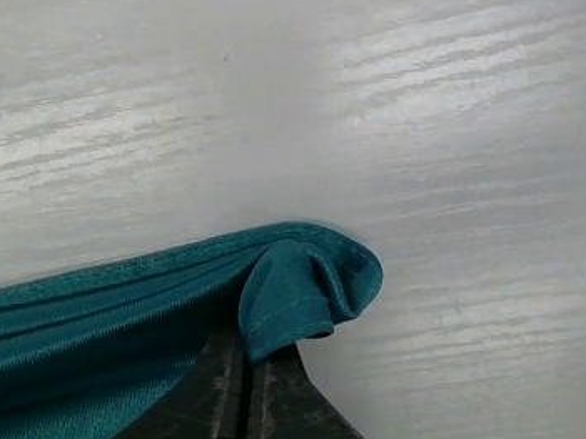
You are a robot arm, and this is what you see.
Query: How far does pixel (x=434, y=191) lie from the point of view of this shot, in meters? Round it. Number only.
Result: 0.15
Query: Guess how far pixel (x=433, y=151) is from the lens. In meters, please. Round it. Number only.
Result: 0.15
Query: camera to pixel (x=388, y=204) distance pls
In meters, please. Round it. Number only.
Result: 0.15
